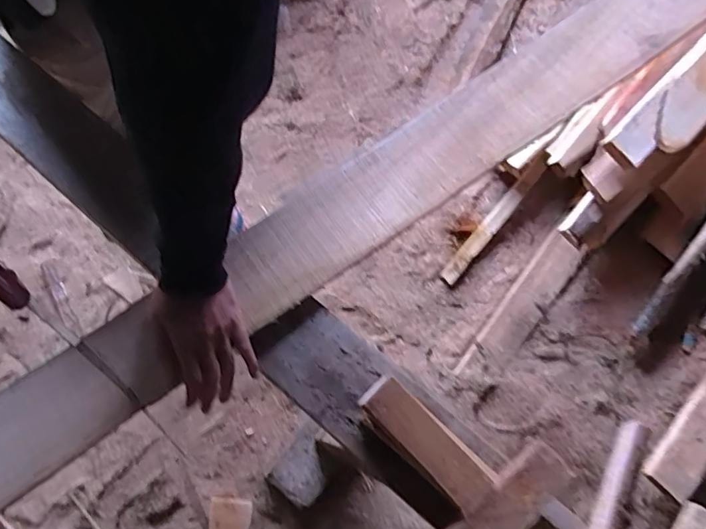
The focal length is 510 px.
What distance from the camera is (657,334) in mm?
1560

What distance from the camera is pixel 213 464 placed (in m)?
1.187

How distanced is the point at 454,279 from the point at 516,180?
1.055ft

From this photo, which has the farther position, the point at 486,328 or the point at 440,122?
the point at 486,328

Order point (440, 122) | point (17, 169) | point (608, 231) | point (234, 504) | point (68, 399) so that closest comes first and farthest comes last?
point (68, 399)
point (440, 122)
point (234, 504)
point (17, 169)
point (608, 231)

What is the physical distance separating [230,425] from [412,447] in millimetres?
840

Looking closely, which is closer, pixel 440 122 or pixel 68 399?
pixel 68 399

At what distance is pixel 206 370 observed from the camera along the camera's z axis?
51.2 centimetres

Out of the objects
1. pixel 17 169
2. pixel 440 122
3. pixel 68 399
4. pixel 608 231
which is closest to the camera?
pixel 68 399

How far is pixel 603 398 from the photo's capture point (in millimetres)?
1391

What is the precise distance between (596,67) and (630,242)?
884 millimetres

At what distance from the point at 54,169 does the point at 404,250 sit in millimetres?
960

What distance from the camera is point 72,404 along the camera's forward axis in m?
0.501

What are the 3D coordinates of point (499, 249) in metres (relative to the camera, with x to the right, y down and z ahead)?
(0.391, -0.037, 1.485)

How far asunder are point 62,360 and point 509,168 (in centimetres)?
121.6

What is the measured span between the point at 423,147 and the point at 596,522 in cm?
45.6

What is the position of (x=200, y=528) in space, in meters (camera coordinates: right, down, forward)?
(-0.367, 0.631, 1.149)

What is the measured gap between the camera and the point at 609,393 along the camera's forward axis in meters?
1.399

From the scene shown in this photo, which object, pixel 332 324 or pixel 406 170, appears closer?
pixel 332 324

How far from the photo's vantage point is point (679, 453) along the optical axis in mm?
1279

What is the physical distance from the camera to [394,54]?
1.610 metres

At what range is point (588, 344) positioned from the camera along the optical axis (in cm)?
143.7

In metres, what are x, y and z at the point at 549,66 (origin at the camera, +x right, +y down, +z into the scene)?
(0.258, -0.268, 0.749)
